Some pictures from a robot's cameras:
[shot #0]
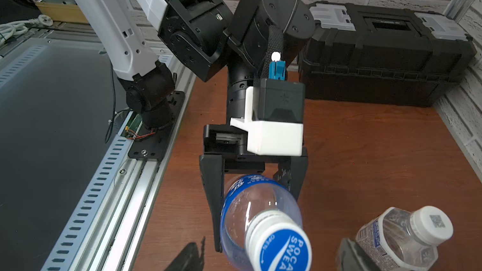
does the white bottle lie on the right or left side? Right
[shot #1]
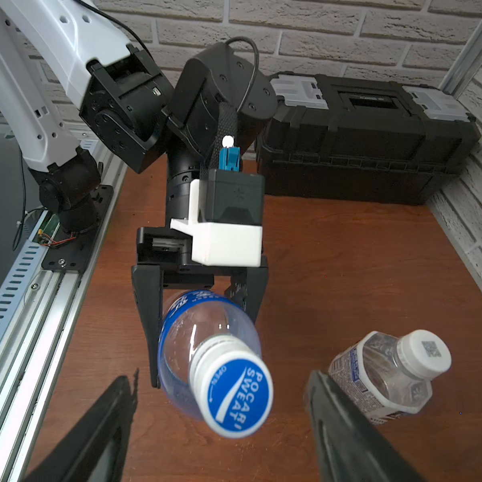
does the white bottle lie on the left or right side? Right
